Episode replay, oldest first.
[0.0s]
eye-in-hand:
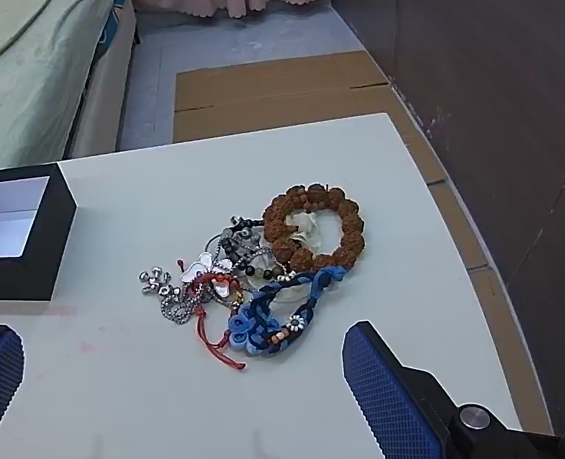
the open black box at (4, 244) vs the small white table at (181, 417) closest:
small white table
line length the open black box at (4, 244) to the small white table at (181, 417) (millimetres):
255
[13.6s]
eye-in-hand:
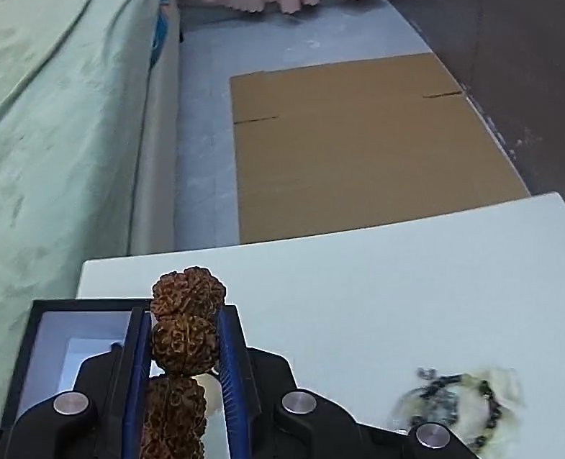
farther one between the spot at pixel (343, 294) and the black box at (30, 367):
spot at pixel (343, 294)
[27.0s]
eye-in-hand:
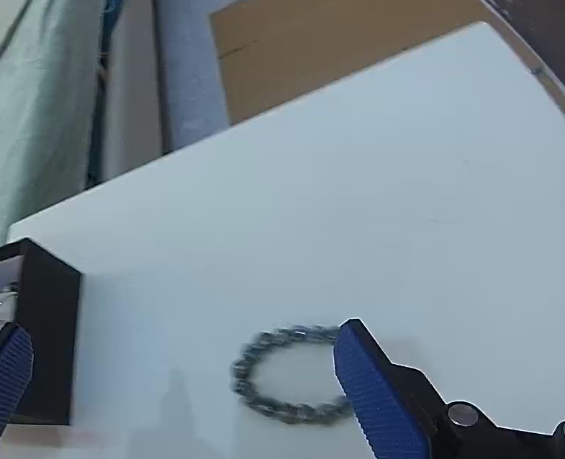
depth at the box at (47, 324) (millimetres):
251
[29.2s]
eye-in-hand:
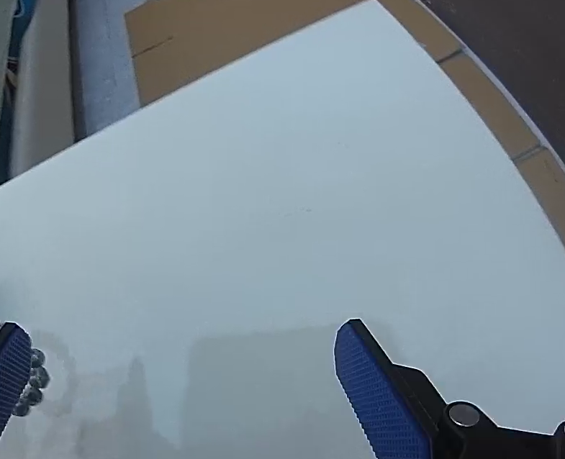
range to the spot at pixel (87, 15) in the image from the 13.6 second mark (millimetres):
748
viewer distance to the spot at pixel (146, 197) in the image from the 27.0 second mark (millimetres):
317
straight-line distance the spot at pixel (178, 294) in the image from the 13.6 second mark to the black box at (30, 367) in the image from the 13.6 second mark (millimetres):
201
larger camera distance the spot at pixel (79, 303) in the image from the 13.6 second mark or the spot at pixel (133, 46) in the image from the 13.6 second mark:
spot at pixel (133, 46) in the image from the 13.6 second mark
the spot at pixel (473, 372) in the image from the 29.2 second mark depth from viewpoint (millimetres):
169
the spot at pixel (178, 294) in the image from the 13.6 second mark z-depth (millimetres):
120
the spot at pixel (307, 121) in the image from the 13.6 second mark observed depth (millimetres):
1169
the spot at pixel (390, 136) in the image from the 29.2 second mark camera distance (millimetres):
227
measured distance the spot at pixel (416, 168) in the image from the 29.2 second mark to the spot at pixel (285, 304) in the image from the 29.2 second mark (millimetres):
93
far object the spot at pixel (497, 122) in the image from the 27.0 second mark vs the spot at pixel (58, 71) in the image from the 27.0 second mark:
spot at pixel (58, 71) in the image from the 27.0 second mark
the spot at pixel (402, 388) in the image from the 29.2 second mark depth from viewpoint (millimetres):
90
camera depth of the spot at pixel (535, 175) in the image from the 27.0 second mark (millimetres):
219
